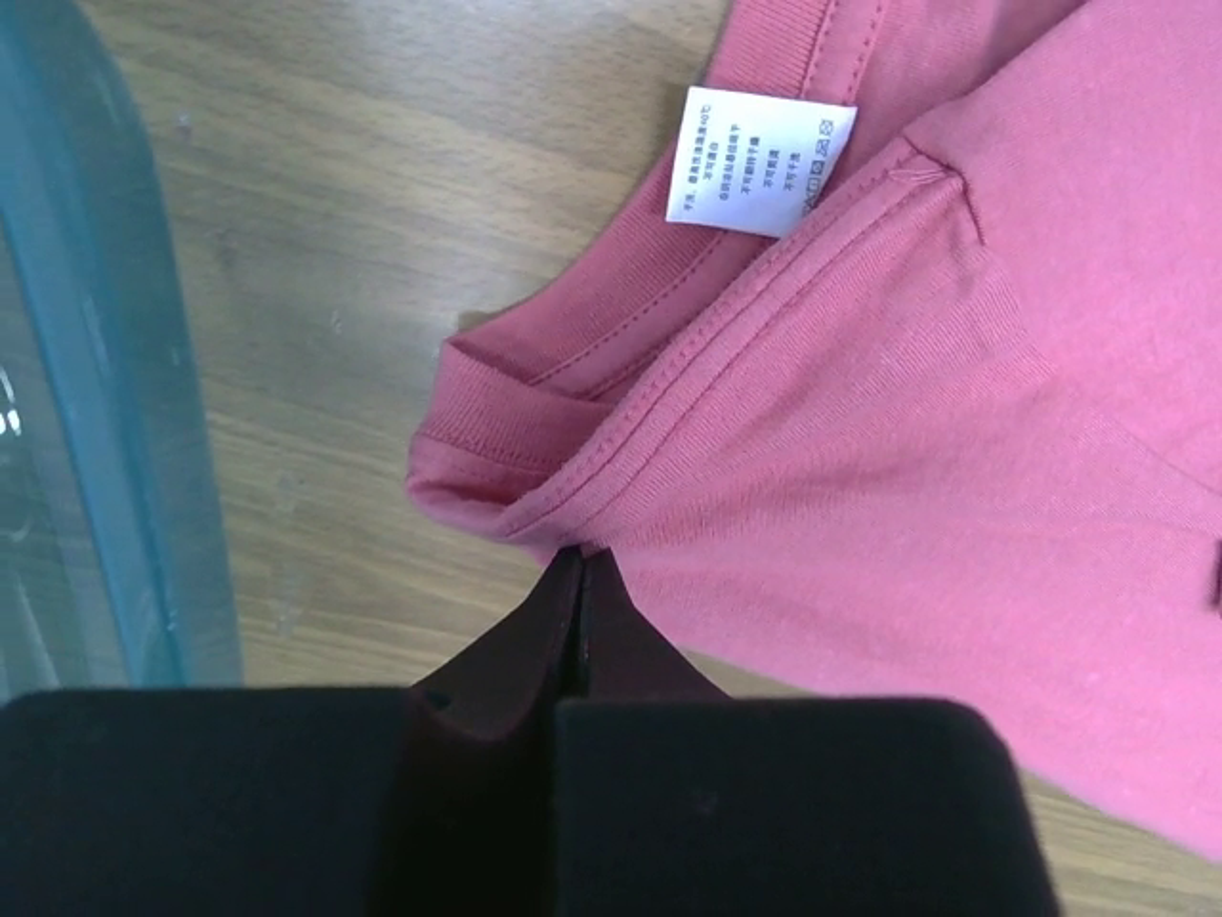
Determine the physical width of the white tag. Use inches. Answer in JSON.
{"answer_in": 1.2}
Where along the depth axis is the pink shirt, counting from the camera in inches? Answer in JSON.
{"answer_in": 6.7}
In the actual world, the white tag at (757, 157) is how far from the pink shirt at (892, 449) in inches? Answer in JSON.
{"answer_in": 2.8}
